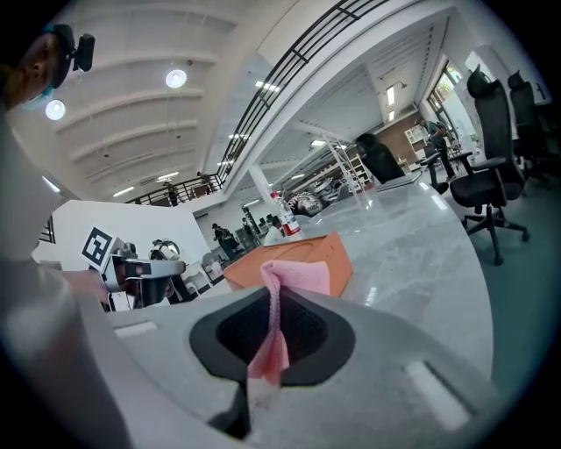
depth reading for the surface at (212, 274) - 9 ft
nearer the camera, the surface at (175, 179) or the box @ (250, 267) - the box @ (250, 267)
less depth (the surface at (162, 167) vs the surface at (269, 201)) - the surface at (269, 201)
closer to viewer the surface at (171, 130) vs the surface at (273, 324) - the surface at (273, 324)
measured distance the surface at (308, 218) to the surface at (273, 324) - 3 ft
camera depth of the surface at (308, 218) - 4 ft
